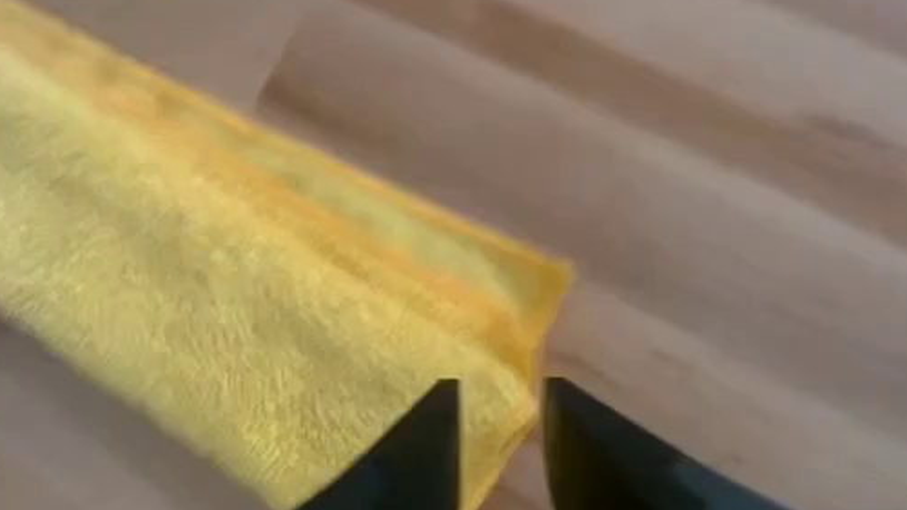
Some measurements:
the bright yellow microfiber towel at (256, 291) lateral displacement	left by 0.064 m
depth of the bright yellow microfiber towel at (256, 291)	0.161 m
